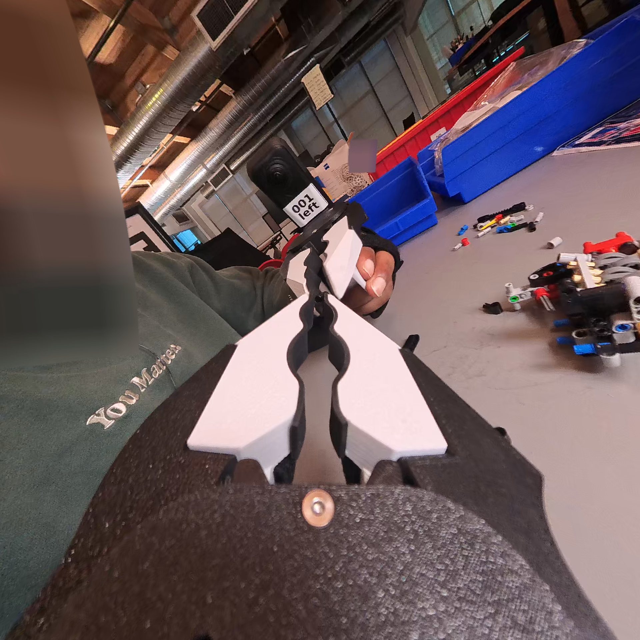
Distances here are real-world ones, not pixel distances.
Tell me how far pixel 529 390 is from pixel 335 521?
17.0cm

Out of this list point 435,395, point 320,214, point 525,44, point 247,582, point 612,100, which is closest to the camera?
point 247,582

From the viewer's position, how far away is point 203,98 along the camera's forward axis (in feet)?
14.693

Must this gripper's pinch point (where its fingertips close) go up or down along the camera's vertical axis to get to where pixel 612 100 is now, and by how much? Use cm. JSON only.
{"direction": "up", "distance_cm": 29.7}

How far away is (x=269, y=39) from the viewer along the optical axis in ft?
14.597

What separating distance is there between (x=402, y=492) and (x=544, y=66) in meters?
0.667

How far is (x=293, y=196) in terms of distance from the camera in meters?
0.268

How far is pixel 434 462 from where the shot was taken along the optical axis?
61 millimetres

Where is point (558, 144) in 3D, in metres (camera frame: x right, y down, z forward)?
(0.369, -0.271, 0.415)

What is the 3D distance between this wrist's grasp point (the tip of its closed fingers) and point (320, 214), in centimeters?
16.4

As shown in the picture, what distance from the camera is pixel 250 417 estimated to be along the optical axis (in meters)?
0.070

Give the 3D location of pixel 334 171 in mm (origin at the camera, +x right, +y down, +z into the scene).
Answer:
(66, -666, 1201)

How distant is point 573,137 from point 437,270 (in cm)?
32.2

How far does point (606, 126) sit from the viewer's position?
1.225 ft

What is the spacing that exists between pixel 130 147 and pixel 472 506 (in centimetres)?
452.5

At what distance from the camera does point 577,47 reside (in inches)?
14.84

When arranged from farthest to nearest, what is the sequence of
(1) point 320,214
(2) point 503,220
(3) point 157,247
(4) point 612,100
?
(3) point 157,247 > (4) point 612,100 > (2) point 503,220 > (1) point 320,214

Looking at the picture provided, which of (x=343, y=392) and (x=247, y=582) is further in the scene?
(x=343, y=392)

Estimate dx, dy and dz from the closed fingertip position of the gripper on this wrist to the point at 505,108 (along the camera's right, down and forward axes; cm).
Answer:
(26.9, -29.3, 23.8)

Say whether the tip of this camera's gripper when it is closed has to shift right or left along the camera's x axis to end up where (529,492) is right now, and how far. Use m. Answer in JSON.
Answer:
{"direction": "right", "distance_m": 0.043}

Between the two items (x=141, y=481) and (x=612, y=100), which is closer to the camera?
(x=141, y=481)

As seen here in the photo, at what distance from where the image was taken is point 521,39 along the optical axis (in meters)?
2.903

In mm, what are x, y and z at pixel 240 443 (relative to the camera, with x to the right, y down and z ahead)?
(-19, 29, 64)

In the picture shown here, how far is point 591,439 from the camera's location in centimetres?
12.9

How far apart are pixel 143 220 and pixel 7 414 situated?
71.7 centimetres

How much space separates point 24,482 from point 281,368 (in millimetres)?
213

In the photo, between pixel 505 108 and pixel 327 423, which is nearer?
pixel 327 423
